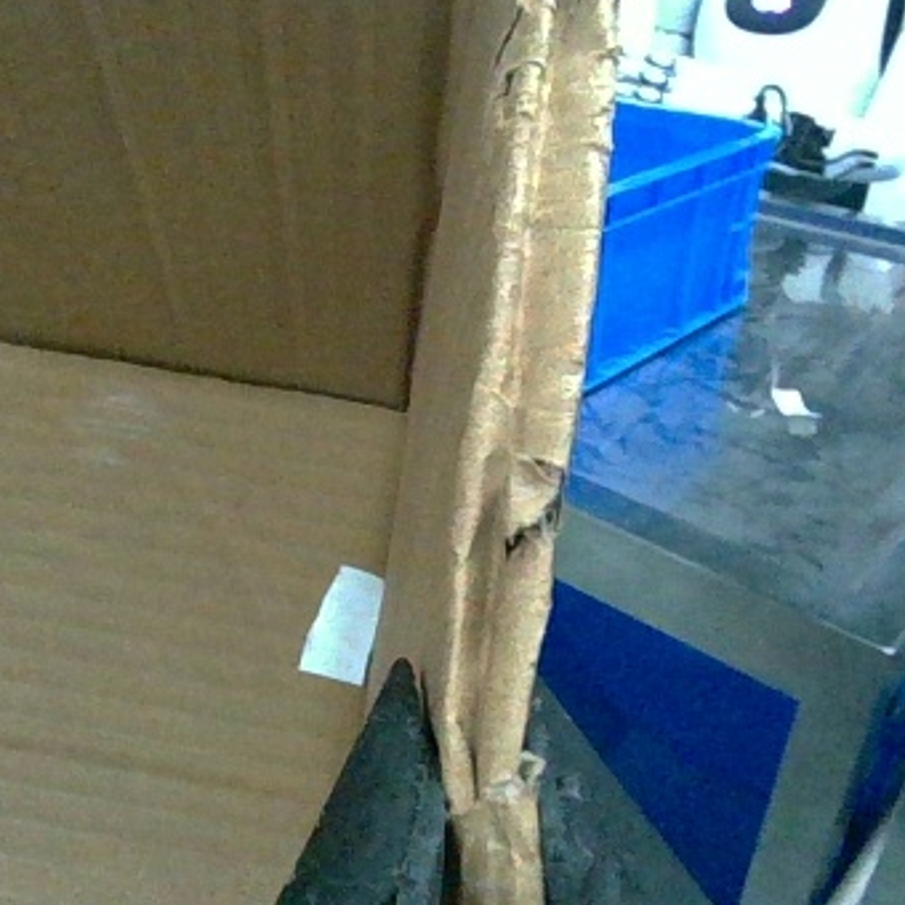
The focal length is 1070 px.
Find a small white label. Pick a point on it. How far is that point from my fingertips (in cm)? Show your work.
Where the fingertips would meet: at (453, 697), depth ≈ 10.1 cm
Small white label: at (344, 624), depth ≈ 28.5 cm
Ahead = object depth − fingertip depth = 28.5 − 10.1 = 18.4 cm
Right of the fingertips ≈ -1.3 cm
Down from the fingertips ≈ 2.2 cm
Distance = √(ahead² + right² + down²) = √(18.4² + (-1.3)² + 2.2²) = 18.6 cm
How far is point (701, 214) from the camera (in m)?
0.90
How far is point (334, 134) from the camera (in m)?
0.22
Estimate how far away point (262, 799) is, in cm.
26.4
